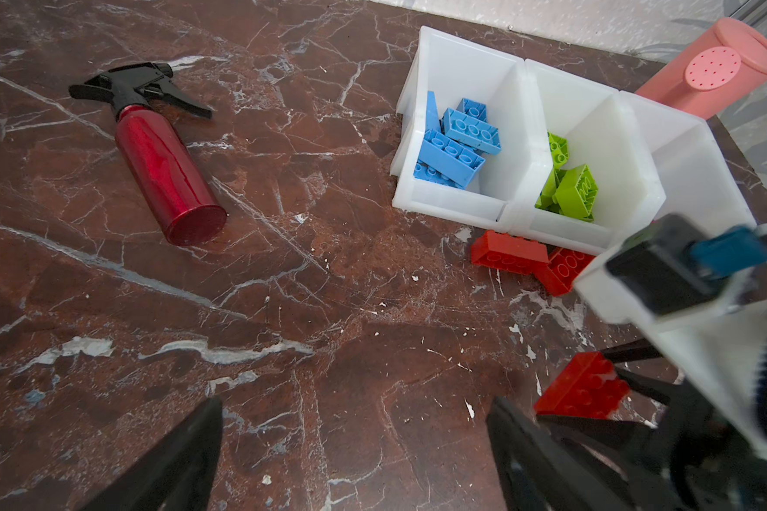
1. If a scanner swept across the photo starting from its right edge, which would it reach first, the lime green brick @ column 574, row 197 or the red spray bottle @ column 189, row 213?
the lime green brick
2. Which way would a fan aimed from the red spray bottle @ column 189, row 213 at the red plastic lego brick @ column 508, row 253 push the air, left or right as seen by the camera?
right
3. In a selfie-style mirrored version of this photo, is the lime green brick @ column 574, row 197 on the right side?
no
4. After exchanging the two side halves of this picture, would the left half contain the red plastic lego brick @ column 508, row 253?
yes
